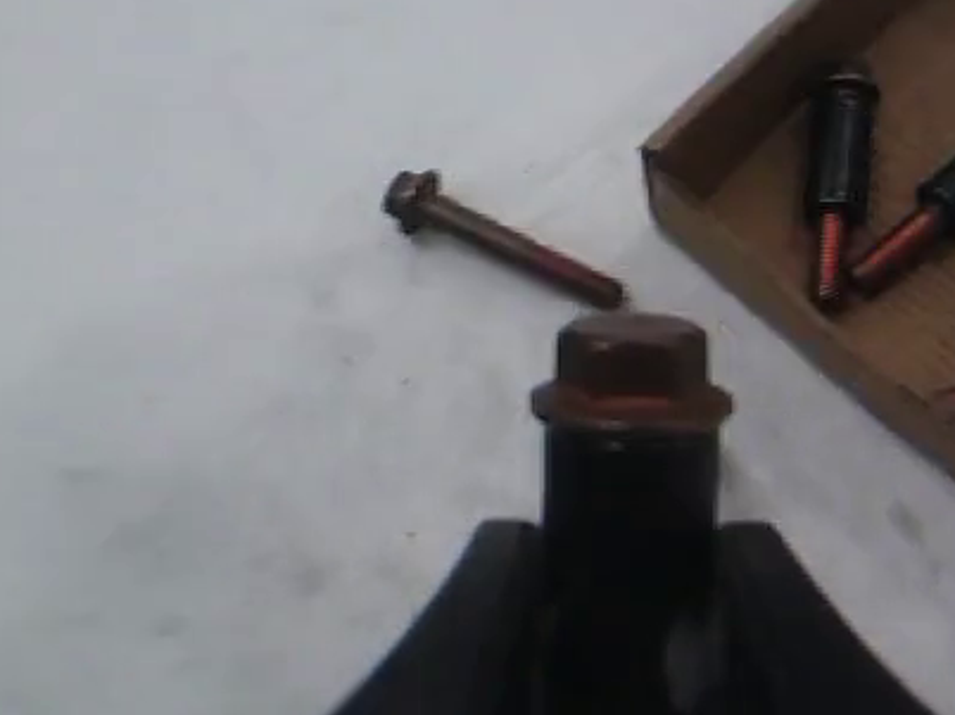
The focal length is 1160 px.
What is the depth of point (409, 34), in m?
0.375
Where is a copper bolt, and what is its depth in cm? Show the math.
Location: (416, 198)
Edge pixels: (387, 189), (609, 276)
Size in the image = √((609 - 387)² + (276 - 189)²) = 238 px
Real size ≈ 6.7 cm
Distance = focal length × real size / size in the image = 1160 × 6.7 / 238 = 32.7 cm
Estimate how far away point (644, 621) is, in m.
0.111
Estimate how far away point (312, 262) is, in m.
0.338
